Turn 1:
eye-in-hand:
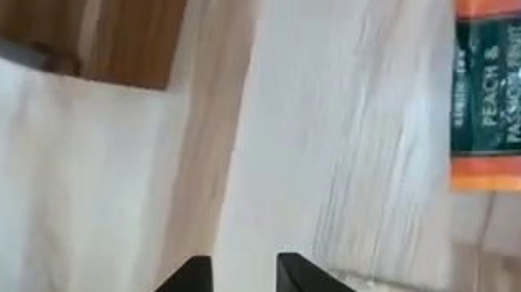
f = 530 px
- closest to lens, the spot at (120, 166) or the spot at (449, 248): spot at (449, 248)
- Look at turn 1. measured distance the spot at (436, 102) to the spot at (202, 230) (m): 0.108
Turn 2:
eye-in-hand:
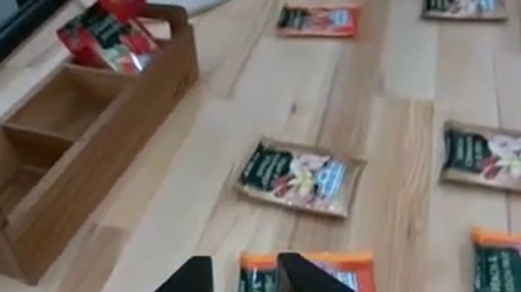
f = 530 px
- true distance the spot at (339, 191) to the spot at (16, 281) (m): 0.209
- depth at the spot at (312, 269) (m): 0.097
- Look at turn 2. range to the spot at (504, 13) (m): 0.527
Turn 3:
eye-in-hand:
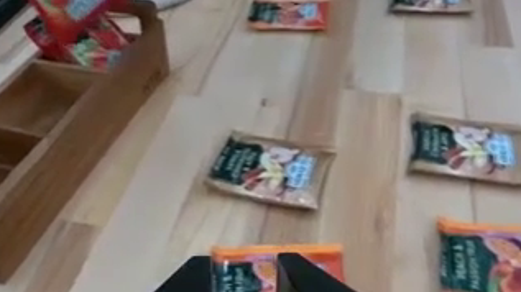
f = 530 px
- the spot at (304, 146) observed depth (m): 0.380
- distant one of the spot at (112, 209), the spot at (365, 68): spot at (365, 68)
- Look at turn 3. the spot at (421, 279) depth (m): 0.296
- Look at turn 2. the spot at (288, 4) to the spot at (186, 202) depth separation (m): 0.220
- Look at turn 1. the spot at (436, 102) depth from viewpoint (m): 0.183
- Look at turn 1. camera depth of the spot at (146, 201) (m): 0.248
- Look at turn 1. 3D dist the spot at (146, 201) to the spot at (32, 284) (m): 0.107
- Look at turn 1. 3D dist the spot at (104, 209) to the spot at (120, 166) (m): 0.025
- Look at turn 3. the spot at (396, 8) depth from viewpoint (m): 0.537
